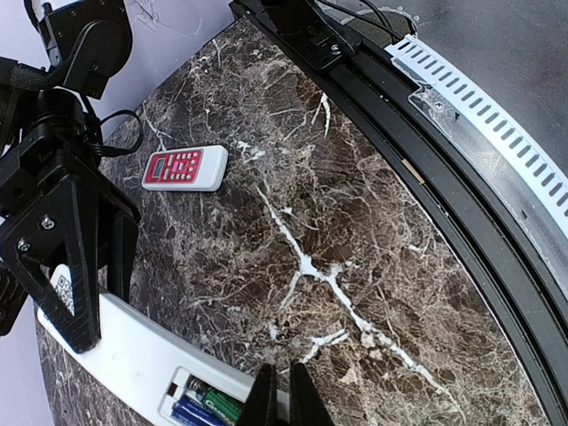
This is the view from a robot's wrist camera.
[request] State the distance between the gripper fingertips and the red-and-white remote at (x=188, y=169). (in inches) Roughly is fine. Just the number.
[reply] 12
